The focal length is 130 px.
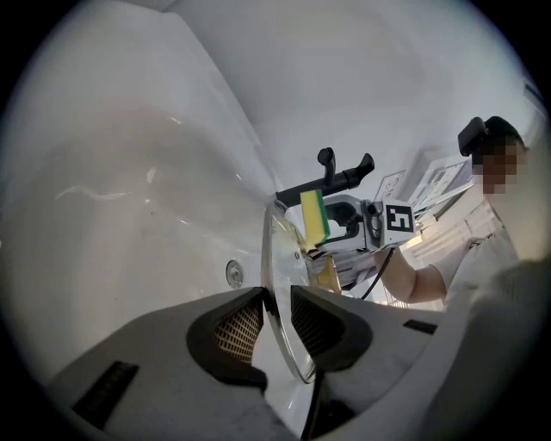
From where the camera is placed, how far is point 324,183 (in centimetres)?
25.3

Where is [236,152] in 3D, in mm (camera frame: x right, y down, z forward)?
(-50, -87, 150)

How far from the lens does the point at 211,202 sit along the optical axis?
0.545ft

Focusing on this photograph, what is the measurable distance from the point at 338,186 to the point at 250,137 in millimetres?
193

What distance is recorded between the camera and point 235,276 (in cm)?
25.9

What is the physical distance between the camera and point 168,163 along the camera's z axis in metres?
0.102

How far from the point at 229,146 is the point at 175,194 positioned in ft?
0.284

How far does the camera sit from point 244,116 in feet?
0.557

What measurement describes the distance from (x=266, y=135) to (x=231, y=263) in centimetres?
26.9

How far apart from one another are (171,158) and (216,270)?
7.44 inches

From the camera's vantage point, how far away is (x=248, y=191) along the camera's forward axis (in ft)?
0.603

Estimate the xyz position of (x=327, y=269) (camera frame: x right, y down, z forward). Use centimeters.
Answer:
(8.9, 8.2, 20.7)

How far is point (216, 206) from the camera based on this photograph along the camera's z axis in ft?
0.573

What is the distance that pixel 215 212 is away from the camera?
182mm

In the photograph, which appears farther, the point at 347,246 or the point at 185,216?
the point at 347,246

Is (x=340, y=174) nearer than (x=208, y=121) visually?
No

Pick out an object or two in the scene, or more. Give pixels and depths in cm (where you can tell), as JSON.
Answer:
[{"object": "lid", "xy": [284, 257]}, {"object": "round overflow fitting", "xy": [234, 274], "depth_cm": 25.7}]

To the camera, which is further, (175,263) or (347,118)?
(347,118)
